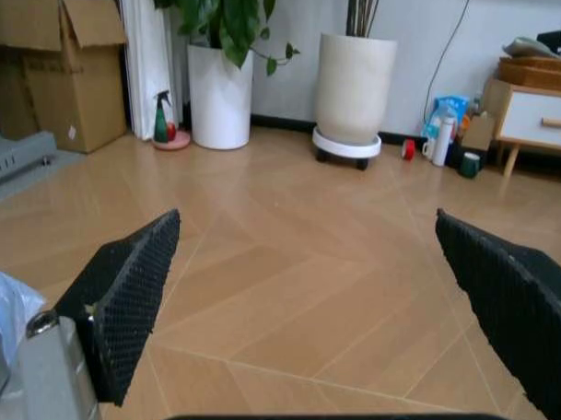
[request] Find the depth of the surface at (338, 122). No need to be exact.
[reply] Approximately 160 cm
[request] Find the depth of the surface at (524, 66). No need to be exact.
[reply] Approximately 161 cm
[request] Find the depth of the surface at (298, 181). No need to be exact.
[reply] Approximately 150 cm
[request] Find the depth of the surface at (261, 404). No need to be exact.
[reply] Approximately 61 cm
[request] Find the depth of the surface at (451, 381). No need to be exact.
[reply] Approximately 70 cm
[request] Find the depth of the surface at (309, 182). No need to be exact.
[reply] Approximately 150 cm
